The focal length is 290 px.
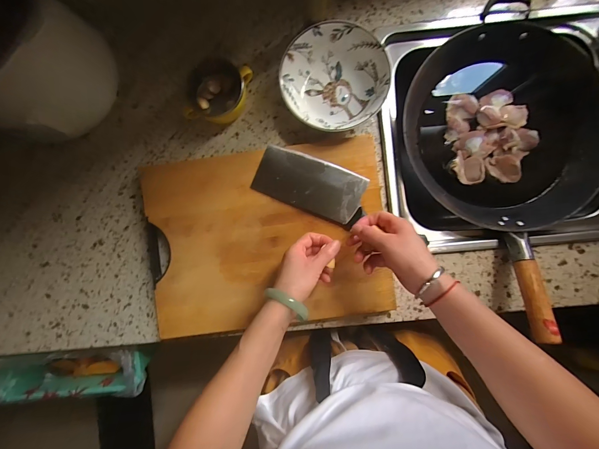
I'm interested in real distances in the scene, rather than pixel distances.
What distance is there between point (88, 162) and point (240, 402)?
1.595ft

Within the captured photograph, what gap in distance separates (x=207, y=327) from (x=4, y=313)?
379mm

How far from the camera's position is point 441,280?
331 mm

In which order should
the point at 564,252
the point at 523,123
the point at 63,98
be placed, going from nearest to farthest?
the point at 63,98, the point at 564,252, the point at 523,123

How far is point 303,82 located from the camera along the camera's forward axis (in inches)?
19.59

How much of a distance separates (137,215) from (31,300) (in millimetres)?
241

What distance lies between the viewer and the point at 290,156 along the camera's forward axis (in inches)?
19.21

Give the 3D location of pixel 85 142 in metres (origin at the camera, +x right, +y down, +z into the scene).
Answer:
(-0.387, -0.149, 0.531)

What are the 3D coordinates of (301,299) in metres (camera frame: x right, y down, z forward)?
(0.002, 0.096, 0.375)

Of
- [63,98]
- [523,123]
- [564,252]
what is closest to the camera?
[63,98]

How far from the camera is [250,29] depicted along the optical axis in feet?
1.724

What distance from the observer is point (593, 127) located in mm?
507

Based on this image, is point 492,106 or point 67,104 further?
point 492,106

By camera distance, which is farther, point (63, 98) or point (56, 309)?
point (56, 309)

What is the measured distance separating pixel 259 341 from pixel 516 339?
0.903ft

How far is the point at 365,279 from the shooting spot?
483 mm

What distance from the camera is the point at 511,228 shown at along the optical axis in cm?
48.4

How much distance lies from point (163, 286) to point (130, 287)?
0.256ft

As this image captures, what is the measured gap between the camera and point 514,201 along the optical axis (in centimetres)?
54.7

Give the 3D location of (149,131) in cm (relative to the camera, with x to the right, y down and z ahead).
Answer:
(-27.0, -16.7, 52.7)

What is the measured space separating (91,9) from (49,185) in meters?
0.309

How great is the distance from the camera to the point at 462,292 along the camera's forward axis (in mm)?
324

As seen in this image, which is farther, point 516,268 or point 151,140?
point 151,140
